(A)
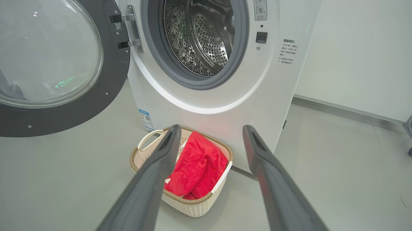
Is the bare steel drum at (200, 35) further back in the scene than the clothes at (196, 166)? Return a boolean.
true
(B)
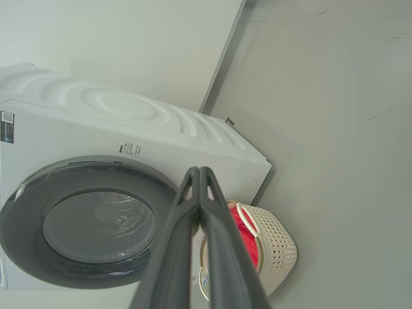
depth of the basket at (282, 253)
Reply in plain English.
47.1 centimeters from the camera.
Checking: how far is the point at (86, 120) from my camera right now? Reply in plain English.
Close to 43.2 centimeters.
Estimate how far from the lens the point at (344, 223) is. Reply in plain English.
The point at (344, 223) sits about 45.1 centimeters away.
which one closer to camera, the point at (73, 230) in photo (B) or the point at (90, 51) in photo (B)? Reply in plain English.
The closer one is the point at (73, 230) in photo (B).
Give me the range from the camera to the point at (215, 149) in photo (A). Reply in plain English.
49.3 centimeters.
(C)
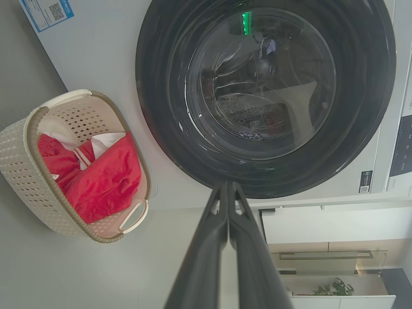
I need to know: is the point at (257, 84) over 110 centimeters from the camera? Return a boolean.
false
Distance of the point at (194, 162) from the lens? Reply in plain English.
Somewhere near 46.6 centimeters.
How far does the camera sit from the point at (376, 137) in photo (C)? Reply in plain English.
The depth is 38.6 centimeters.
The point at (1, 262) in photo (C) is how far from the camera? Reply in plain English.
The point at (1, 262) in photo (C) sits about 36.1 centimeters away.
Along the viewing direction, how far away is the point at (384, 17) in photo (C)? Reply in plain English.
About 26.8 centimeters from the camera.
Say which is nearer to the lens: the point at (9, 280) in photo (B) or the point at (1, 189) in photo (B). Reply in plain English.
The point at (1, 189) in photo (B) is nearer.
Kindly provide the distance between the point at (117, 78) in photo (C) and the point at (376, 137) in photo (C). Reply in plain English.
They're about 52.2 centimeters apart.
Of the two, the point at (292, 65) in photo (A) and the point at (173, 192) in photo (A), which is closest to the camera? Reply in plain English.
The point at (292, 65) in photo (A) is closer.
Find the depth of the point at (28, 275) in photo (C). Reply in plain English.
39.7 centimeters.
